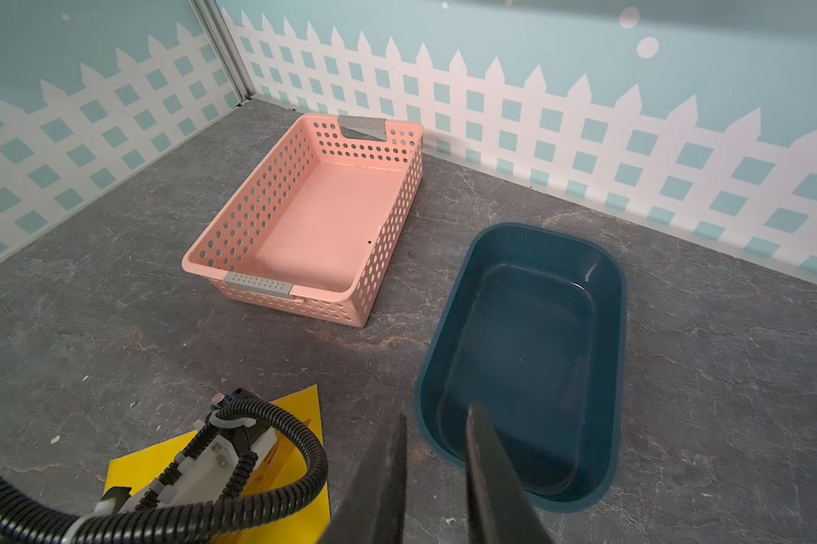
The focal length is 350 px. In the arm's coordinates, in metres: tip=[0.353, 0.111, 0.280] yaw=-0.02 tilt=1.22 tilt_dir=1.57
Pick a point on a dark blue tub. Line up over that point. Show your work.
Dark blue tub: at (612, 365)
Where the gripper would land: (448, 530)
Offset right in the image ≈ 0.152 m
Offset up in the image ≈ 0.101 m
Image right, in the arm's axes = (cos(yaw), sin(yaw)) = (cos(-0.02), sin(-0.02)) = (1.000, -0.020)
Image up, in the arm's axes = (-sin(yaw), cos(yaw)) = (0.020, 1.000)
Move = offset right · image right + offset up · image up = 0.152 · (1.000, -0.020) + 0.101 · (0.020, 1.000) = (0.154, 0.098) m
Target = tip + move = (0.353, 0.111) + (0.154, 0.098) = (0.507, 0.209) m
Length of the move = √(0.154² + 0.098²) = 0.183 m
Lined up before the move (within 0.02 m)? 0.183 ≥ 0.02, so no
